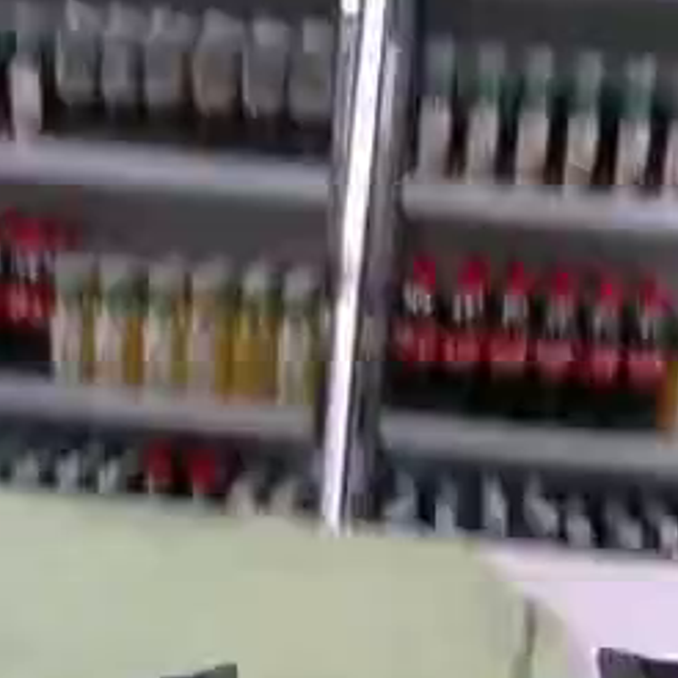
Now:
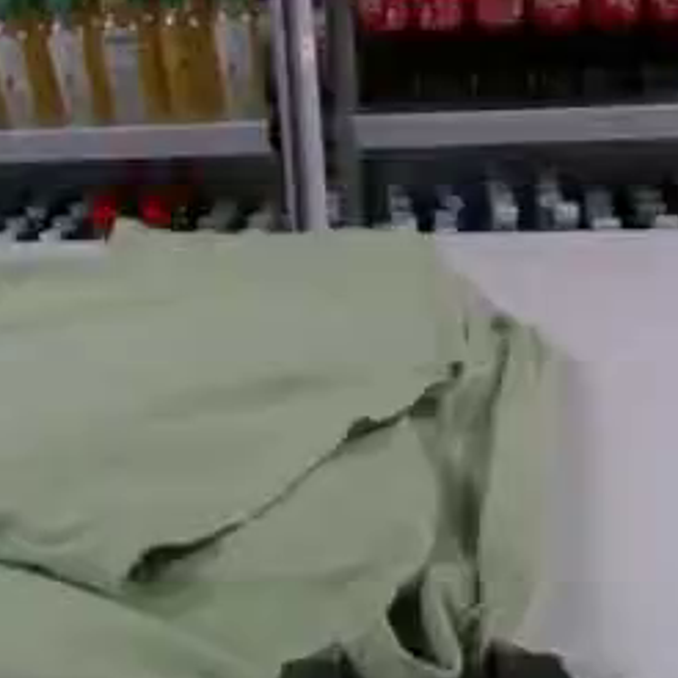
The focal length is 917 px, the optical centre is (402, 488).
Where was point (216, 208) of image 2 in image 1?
[248, 472]
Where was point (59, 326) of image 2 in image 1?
[201, 569]
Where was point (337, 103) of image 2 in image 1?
[367, 406]
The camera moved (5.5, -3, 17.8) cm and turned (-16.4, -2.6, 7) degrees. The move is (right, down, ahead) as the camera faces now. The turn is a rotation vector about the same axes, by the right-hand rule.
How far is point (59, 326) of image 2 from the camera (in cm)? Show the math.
In image 1: (201, 569)
Lens distortion: small
With the camera's turn undone = (201, 569) rotated by (16.4, 2.6, -7) degrees = (237, 327)
Disparity in x = 237 − 59 = 178 px
Pixels from centre = 237 − 402 = -165 px
Depth = (focal length × move right − pixels from centre × move ahead) / disparity = (917 × 5.5 − (-165) × 17.8) / 178 = (5043.5 − (-2937)) / 178 = 7980.5 / 178 = 44.8 cm
